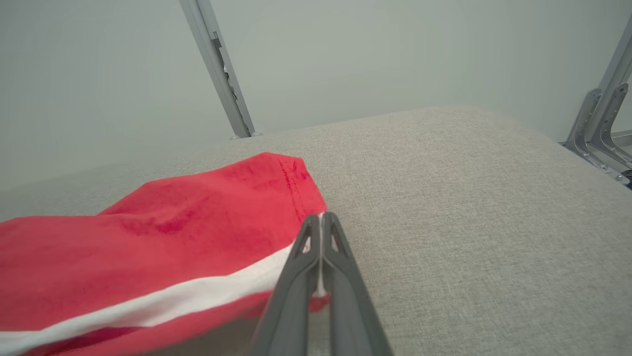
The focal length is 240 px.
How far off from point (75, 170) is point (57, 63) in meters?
0.353

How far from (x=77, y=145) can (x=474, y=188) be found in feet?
3.398

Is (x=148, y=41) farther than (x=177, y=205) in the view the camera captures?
Yes

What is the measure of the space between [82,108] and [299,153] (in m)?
0.759

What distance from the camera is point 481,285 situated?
0.474ft

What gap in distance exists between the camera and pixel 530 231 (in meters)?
0.169

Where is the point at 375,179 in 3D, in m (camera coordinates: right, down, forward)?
(0.057, -0.018, 0.235)

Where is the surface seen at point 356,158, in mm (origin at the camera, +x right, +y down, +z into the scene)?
(44, -43, 271)

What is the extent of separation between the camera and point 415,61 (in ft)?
1.979

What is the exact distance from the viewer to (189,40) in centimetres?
57.8

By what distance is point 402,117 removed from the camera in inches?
14.18

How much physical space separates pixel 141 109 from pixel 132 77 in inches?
3.27

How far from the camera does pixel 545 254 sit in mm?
154

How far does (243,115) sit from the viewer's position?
27.71 inches

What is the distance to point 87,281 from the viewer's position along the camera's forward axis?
0.150m

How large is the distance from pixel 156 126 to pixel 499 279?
0.851 meters

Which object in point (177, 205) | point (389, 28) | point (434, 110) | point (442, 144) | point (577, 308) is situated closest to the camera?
point (577, 308)

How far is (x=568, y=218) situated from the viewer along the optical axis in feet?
0.574

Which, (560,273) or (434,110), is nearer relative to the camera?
(560,273)

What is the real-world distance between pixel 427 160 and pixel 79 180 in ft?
1.618

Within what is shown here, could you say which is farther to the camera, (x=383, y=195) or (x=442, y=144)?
(x=442, y=144)

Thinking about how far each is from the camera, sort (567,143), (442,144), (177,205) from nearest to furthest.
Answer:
1. (177,205)
2. (442,144)
3. (567,143)

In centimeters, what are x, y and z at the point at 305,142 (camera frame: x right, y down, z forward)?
(-1.4, -7.5, 33.1)
